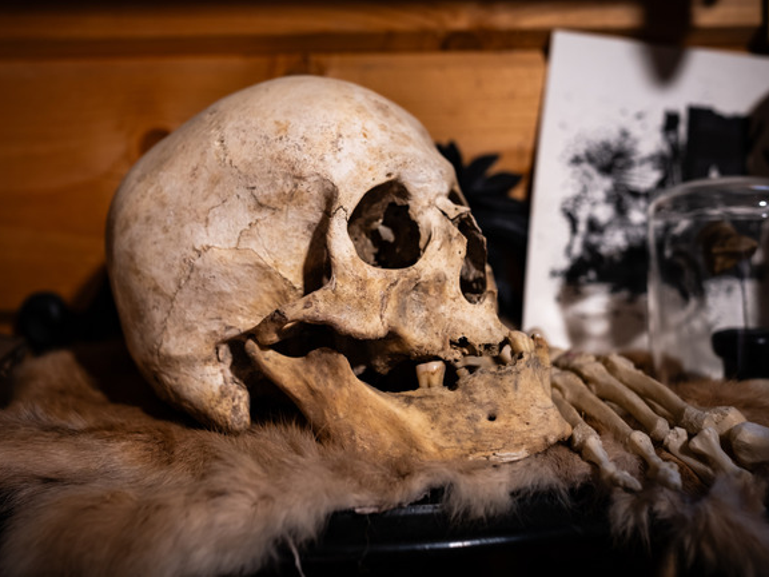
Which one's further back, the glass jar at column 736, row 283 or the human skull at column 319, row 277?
glass jar
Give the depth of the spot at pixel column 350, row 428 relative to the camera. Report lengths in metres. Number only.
0.266
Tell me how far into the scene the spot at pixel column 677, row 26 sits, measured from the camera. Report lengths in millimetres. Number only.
432
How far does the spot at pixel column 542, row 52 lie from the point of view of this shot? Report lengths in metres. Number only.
0.444
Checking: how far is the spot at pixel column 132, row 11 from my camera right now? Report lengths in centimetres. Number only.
42.9
